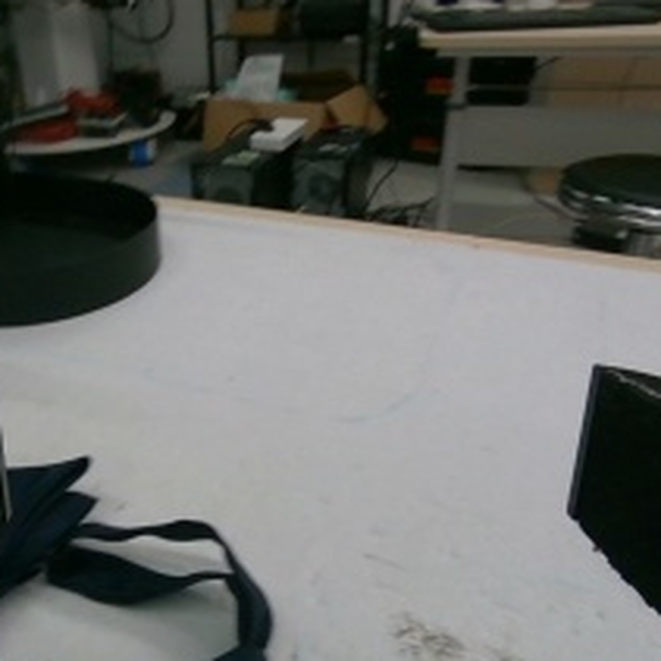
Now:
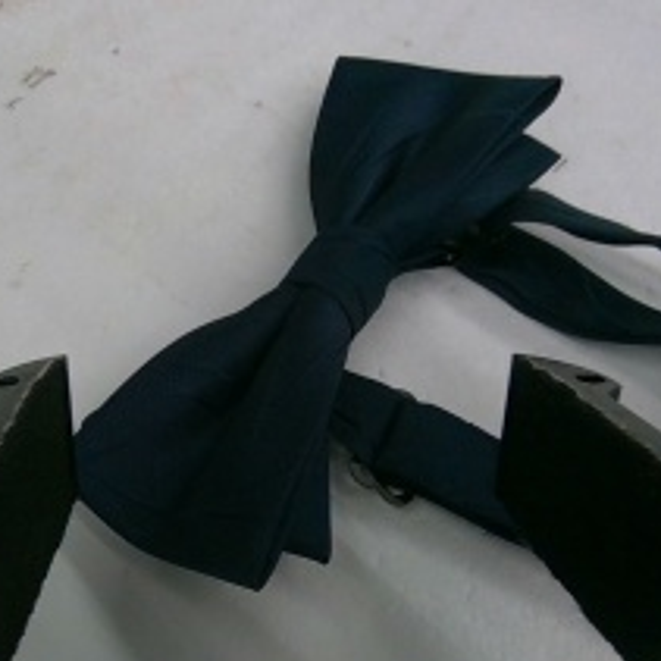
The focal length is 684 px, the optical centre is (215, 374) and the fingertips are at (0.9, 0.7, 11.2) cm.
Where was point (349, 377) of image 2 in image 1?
out of view
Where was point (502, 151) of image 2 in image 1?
[53, 503]
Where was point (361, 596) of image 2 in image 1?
out of view
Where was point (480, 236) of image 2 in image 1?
[55, 556]
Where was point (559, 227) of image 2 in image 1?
[93, 537]
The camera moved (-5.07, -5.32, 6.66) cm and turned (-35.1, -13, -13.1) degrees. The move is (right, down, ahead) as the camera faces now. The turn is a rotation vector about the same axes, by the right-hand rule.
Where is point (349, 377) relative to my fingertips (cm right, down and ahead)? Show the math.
Match in image 1: out of view, so can't triangulate
Depth by eye: about 12.9 cm
Right of the camera = (x - centre x) * depth / focal length = (349 - 215) * 12.9 / 684 = 2.5 cm
Down from the camera = (y - centre y) * depth / focal length = (377 - 374) * 12.9 / 684 = 0.1 cm
Offset = (right, down, depth) - fingertips = (2.5, 0.1, 12.9) - (0.9, 0.7, 11.2) = (1.6, -0.6, 1.7) cm
Is that point where the fingertips would close? no
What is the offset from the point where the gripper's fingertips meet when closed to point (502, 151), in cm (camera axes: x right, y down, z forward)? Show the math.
Match in image 1: (53, 503)
Lens distortion: small
With the camera's turn undone = (53, 503) rotated by (35.1, 13, 13.1) degrees = (233, 42)
Parallax in x = 233 - 502 = -269 px
Pixels from centre = 233 - 215 = 18 px
Depth = (focal length * move right - pixels from centre * move ahead) / parallax = (684 * (-5.07) - 18 * 6.66) / (-269) = (-3467.88 - 119.88) / (-269) = -3587.76 / (-269) = 13.3 cm
Right of the camera = (x - centre x) * depth / focal length = (502 - 215) * 13.3 / 684 = 5.6 cm
Down from the camera = (y - centre y) * depth / focal length = (151 - 374) * 13.3 / 684 = -4.3 cm
Offset = (right, down, depth) - fingertips = (5.6, -4.3, 13.3) - (0.9, 0.7, 11.2) = (4.7, -5.0, 2.1) cm
Is that point where the fingertips would close? no
